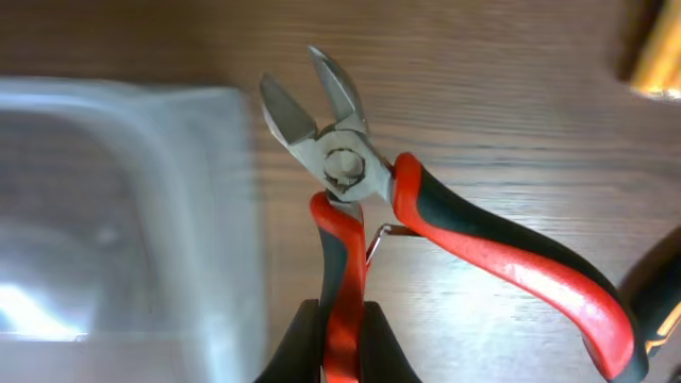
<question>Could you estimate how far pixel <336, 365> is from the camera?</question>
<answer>Approx. 7.8 cm</answer>
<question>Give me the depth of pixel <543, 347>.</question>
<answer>Approx. 22.4 cm</answer>
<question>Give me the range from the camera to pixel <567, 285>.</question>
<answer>Approx. 7.5 cm</answer>
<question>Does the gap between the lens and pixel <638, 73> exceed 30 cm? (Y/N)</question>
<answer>N</answer>
